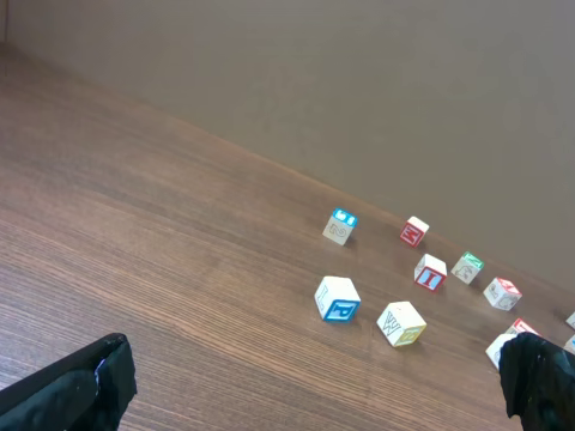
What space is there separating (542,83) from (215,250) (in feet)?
1.571

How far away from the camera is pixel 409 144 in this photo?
22.49 inches

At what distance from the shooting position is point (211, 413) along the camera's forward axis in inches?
10.14

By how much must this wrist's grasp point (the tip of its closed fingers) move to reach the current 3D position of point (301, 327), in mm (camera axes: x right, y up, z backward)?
(5, -66, -254)

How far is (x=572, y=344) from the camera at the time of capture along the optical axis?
0.431 meters

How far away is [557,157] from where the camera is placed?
1.749 feet

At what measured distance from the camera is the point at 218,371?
11.18 inches

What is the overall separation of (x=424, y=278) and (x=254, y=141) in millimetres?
332

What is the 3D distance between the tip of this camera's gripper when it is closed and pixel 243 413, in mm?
200

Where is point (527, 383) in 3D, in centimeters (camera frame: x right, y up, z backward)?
(5.6, -3.9, -8.4)

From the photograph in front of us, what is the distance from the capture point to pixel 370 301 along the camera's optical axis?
41.5 centimetres

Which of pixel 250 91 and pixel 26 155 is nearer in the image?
pixel 26 155

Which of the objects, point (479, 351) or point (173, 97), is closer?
point (479, 351)

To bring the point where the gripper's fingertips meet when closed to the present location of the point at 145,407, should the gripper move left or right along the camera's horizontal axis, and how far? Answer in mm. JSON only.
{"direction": "left", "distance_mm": 95}

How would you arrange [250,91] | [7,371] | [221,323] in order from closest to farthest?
[7,371]
[221,323]
[250,91]

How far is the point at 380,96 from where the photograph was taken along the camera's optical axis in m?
0.549

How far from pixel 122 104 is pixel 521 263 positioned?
0.688 metres

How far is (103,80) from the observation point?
2.064ft

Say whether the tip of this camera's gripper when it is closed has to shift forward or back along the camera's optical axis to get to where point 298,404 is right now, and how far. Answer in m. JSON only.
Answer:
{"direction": "forward", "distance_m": 0.188}

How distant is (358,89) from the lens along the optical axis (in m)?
0.552

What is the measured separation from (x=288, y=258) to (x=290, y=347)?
12.2 cm

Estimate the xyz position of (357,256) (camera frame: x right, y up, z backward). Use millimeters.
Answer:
(89, -52, -481)

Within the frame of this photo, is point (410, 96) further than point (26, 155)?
Yes

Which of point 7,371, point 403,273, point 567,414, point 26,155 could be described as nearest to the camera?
point 567,414

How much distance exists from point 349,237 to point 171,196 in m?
0.225

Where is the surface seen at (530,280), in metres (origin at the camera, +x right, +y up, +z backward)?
(0.403, -0.109, -0.607)
